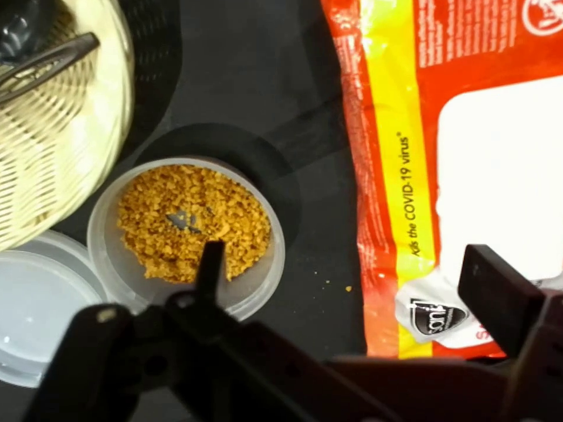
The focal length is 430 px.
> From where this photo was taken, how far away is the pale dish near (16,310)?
12.3 inches.
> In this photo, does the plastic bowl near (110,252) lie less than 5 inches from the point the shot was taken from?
No.
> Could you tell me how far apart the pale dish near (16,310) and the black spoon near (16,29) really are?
7.9 inches.
